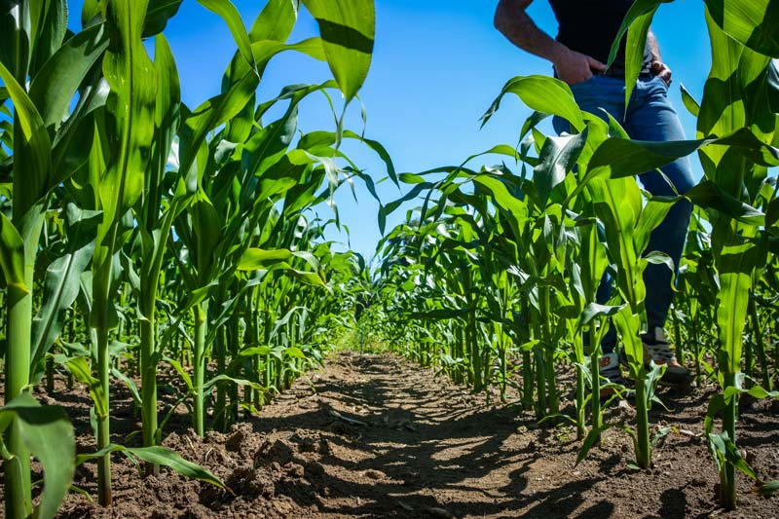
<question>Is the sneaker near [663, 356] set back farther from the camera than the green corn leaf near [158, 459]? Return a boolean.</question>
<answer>True</answer>
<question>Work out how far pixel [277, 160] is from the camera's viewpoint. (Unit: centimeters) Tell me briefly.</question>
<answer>That's 138.5cm.</answer>
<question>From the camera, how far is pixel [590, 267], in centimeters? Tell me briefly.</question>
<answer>145.1cm from the camera.</answer>
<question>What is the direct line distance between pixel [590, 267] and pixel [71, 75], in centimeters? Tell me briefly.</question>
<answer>~113.7cm</answer>
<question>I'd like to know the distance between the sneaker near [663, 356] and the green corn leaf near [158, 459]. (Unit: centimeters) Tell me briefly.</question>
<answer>Approximately 166.4cm.</answer>
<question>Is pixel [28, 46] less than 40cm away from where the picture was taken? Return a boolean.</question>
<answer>False</answer>
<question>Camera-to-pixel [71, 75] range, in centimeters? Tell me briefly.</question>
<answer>About 86.2cm from the camera.</answer>
